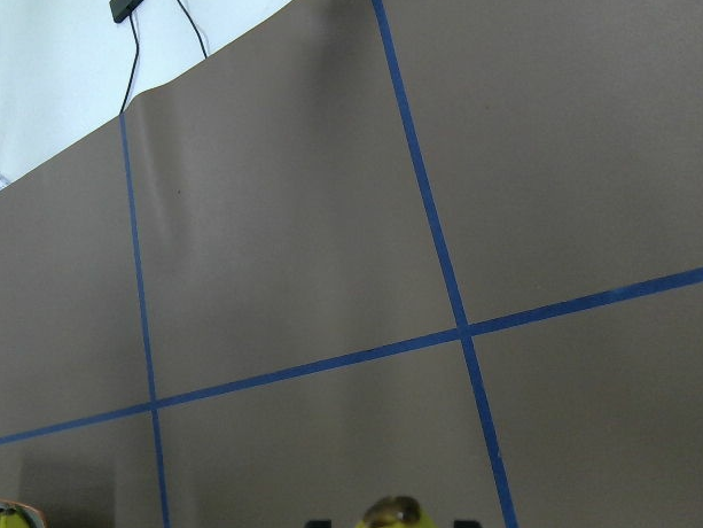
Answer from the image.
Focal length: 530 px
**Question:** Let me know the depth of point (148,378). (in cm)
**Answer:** Close to 65.5 centimeters.

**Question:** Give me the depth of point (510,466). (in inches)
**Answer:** The depth is 17.0 inches.

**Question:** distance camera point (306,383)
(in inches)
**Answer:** Roughly 21.2 inches.

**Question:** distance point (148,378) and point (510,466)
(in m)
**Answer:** Best guess: 0.443 meters.

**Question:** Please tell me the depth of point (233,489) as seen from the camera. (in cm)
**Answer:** It's about 57.1 centimeters away.

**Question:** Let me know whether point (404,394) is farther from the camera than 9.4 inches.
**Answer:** yep

